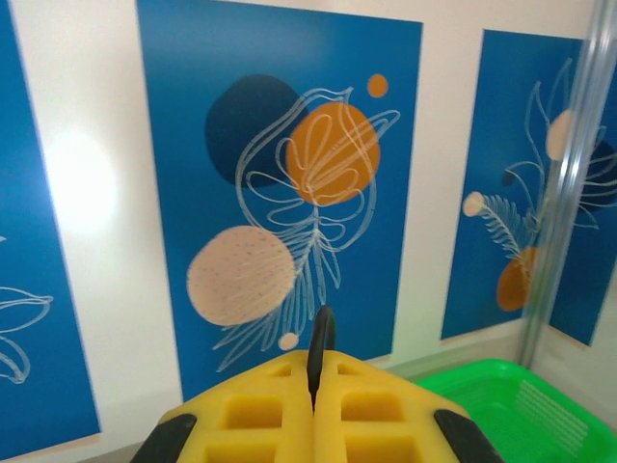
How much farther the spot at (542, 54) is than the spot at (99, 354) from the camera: 14.8 centimetres.
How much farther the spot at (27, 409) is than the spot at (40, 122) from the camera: 9.4 centimetres.
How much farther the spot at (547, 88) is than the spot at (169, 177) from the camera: 21.2 centimetres.
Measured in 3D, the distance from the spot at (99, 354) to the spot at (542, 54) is 91.0 centimetres.
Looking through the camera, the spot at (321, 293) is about 67.0 centimetres away.
